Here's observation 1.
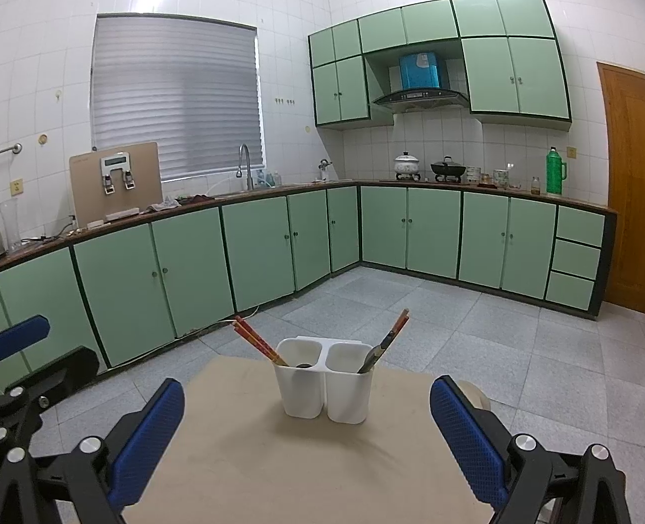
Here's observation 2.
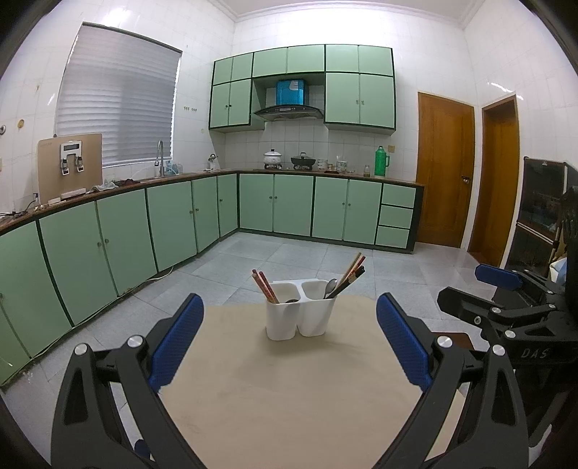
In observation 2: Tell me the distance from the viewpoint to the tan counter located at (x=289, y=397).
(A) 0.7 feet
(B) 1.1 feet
(B)
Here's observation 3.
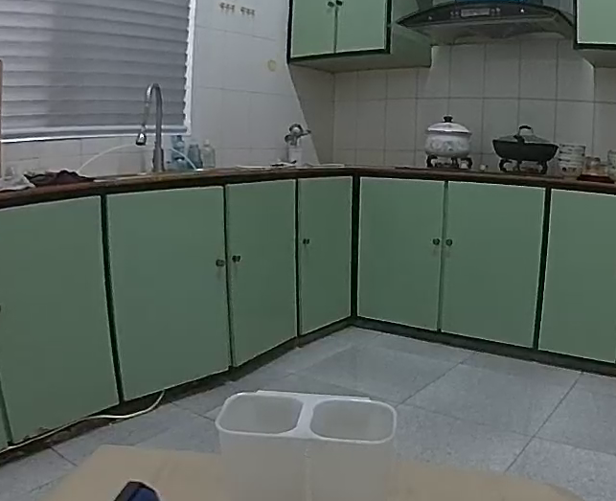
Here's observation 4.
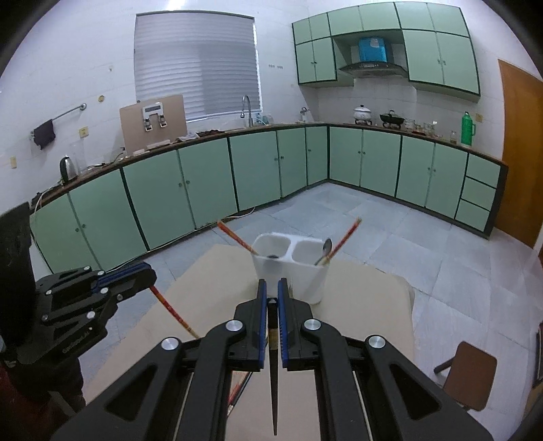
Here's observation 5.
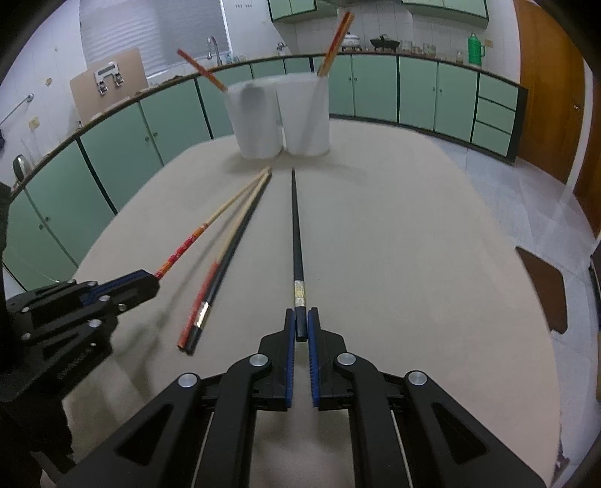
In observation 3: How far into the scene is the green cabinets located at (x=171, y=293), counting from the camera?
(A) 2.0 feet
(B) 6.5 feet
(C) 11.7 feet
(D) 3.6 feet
(B)
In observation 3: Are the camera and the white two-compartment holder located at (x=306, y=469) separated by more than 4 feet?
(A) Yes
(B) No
(B)
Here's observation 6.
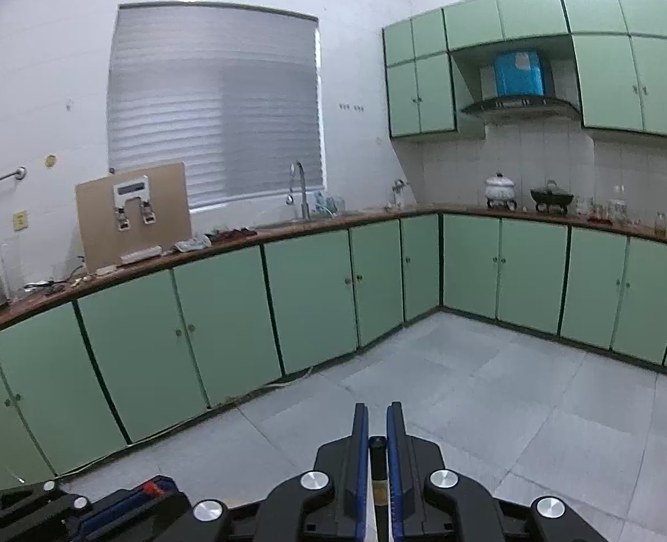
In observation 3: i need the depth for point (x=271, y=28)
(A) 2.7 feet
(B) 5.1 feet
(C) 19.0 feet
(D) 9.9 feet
(D)
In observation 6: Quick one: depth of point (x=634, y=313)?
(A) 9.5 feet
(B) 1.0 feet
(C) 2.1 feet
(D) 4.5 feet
(D)
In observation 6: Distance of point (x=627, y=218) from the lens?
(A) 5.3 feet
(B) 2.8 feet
(A)
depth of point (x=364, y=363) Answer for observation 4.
0.2 feet.
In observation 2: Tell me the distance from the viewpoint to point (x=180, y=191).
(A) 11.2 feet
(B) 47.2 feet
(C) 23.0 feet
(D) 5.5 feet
(D)
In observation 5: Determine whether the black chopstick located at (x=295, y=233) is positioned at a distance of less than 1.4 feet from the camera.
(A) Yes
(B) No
(A)
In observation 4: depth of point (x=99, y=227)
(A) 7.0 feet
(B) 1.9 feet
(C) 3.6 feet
(C)
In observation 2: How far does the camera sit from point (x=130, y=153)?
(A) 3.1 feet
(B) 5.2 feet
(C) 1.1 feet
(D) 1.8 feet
(B)
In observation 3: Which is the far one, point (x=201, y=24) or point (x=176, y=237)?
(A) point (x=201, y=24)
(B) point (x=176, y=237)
(A)
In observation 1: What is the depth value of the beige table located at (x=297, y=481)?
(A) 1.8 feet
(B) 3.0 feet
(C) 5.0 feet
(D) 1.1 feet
(D)
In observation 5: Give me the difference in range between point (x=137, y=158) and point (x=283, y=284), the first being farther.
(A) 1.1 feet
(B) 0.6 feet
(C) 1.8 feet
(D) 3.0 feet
(D)
